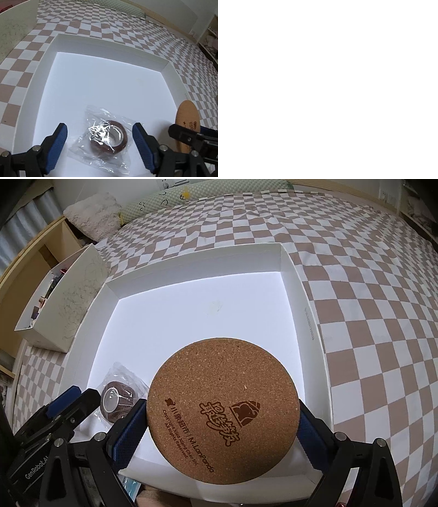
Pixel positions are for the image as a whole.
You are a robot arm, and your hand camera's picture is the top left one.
If you stretched a string from the tape seen at (109, 138) straight to the spot at pixel (148, 145), how long would it be? In centimeters, please. Number only.
6.6
How far does the tape seen at (109, 138) lie from the point of view of this shot? In centimeters, please. Number only.
13.5
What depth would a depth sensor at the camera report for the spot at pixel (139, 144)? In centimeters, please. Number only.
9.4
From this vantage point, how far off is the spot at pixel (86, 13)? In centimeters, please. Number only.
50.6
Could you figure out which of the spot at pixel (80, 169) and the spot at pixel (131, 43) is farther away?
spot at pixel (131, 43)
In three-dimensional space, how far apart are the spot at pixel (131, 43) and the spot at pixel (86, 13)? In centimeters, please. Number only.
32.1
What depth does the camera see the spot at pixel (192, 51) at? In centimeters, please. Number only.
80.0
Tell me: the spot at pixel (148, 145) or the spot at pixel (65, 42), which is nearer the camera?
spot at pixel (148, 145)
